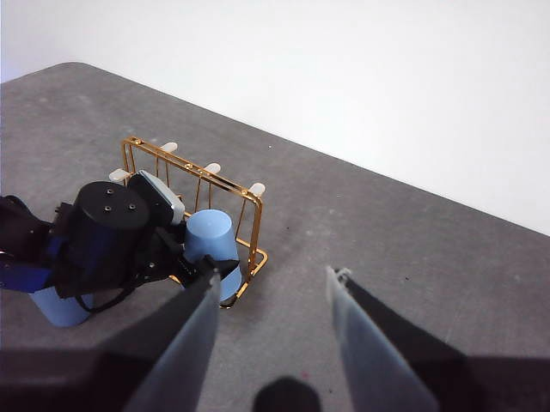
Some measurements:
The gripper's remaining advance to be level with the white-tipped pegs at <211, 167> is forty-two centimetres.
